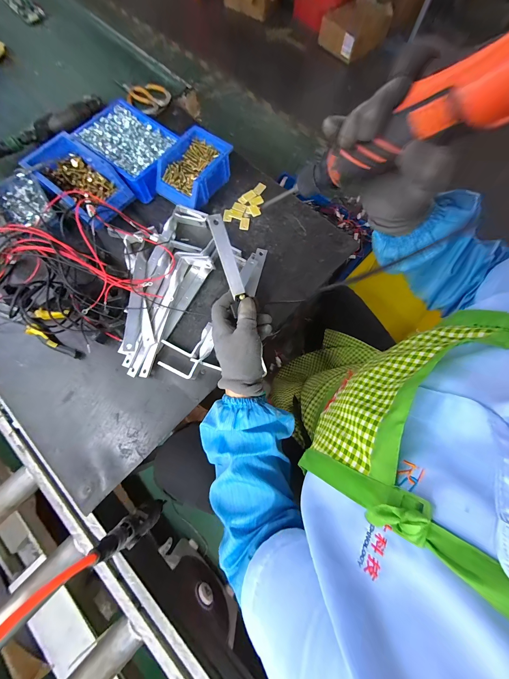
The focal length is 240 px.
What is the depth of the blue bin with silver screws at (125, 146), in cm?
54.4
